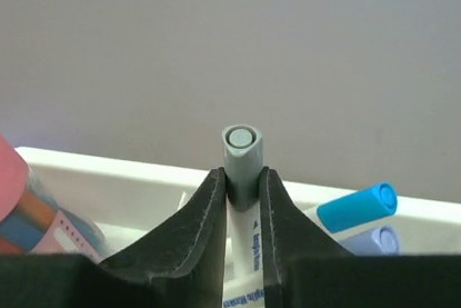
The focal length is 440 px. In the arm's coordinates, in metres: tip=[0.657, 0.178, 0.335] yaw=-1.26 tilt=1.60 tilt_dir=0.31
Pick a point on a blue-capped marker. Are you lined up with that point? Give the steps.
Blue-capped marker: pixel (357, 207)
Going straight down, the gripper lands at: (244, 180)
Gap right in the picture ≈ 0.039 m
Gap up in the picture ≈ -0.003 m
Picture right, in the arm's axes = (cos(yaw), sin(yaw)) = (cos(-1.26), sin(-1.26)) = (0.306, -0.952)
Picture up, in the arm's axes = (-sin(yaw), cos(yaw)) = (0.952, 0.306)
Move = gap right × picture right + gap up × picture up = 0.039 × (0.306, -0.952) + (-0.003) × (0.952, 0.306) = (0.009, -0.038) m
Target = tip + move = (0.657, 0.178) + (0.009, -0.038) = (0.666, 0.140) m
Length of the move = √(0.009² + (-0.038)²) = 0.039 m
Lined up (within 0.02 m)? 0.039 ≥ 0.02, so no
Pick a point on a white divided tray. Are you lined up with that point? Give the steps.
White divided tray: pixel (124, 170)
Going straight down, the gripper lands at: (244, 180)
Gap right in the picture ≈ -0.066 m
Gap up in the picture ≈ 0.040 m
Picture right, in the arm's axes = (cos(yaw), sin(yaw)) = (cos(-1.26), sin(-1.26)) = (0.306, -0.952)
Picture up, in the arm's axes = (-sin(yaw), cos(yaw)) = (0.952, 0.306)
Move = gap right × picture right + gap up × picture up = -0.066 × (0.306, -0.952) + 0.040 × (0.952, 0.306) = (0.018, 0.075) m
Target = tip + move = (0.657, 0.178) + (0.018, 0.075) = (0.675, 0.253) m
Length of the move = √(0.018² + 0.075²) = 0.077 m
Lined up (within 0.02 m)? 0.077 ≥ 0.02, so no
